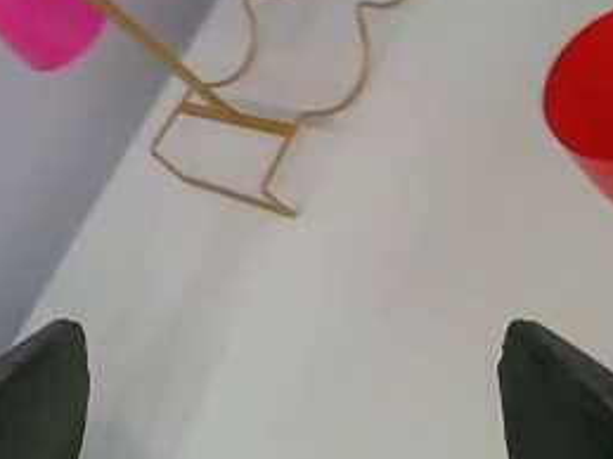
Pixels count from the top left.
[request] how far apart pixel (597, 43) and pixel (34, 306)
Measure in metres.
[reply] about 0.635 metres
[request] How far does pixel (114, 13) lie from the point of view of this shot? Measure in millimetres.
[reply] about 666 millimetres
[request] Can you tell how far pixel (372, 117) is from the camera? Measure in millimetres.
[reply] about 725 millimetres
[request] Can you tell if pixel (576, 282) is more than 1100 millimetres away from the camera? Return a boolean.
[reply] false
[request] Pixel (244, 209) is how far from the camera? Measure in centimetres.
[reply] about 76.7 centimetres
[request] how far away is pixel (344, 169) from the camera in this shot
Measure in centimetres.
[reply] about 71.8 centimetres
